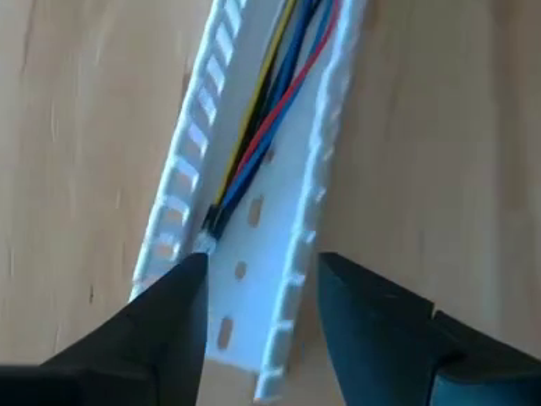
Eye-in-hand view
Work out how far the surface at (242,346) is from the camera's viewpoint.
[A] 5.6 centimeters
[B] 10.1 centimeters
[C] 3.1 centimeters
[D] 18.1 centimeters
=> [D] 18.1 centimeters
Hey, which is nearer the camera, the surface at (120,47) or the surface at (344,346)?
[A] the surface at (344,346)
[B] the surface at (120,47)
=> [A] the surface at (344,346)
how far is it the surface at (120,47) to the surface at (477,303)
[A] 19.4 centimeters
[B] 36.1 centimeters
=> [A] 19.4 centimeters
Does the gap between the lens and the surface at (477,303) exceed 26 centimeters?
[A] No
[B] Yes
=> [A] No
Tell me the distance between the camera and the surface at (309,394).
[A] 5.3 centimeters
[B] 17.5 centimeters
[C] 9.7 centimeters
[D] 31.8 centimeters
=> [B] 17.5 centimeters
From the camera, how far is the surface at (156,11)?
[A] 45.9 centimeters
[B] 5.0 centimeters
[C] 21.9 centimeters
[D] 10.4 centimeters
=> [C] 21.9 centimeters
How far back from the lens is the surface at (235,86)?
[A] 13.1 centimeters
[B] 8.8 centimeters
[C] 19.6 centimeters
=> [C] 19.6 centimeters
